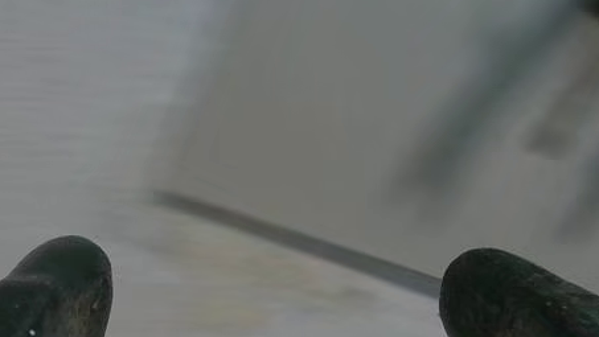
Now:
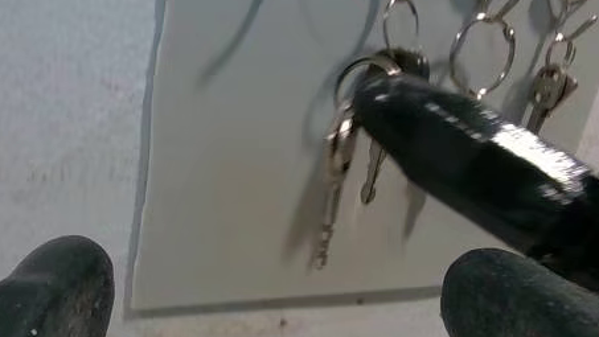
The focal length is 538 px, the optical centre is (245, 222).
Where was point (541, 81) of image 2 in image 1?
out of view
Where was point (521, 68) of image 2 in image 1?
out of view
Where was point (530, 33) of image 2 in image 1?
out of view
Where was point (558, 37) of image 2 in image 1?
out of view
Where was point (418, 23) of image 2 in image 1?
out of view
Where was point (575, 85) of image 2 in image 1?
out of view
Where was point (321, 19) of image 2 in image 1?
out of view
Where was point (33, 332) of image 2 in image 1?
on the gripper
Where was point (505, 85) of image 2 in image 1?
out of view
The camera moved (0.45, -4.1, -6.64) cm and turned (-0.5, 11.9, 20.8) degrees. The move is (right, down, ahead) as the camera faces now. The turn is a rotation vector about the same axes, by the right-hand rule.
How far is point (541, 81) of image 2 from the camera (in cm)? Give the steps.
Same point in image 1: out of view, so can't triangulate
Depth ≈ 31.6 cm
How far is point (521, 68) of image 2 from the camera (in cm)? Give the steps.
Same point in image 1: out of view, so can't triangulate
Depth ≈ 30.5 cm
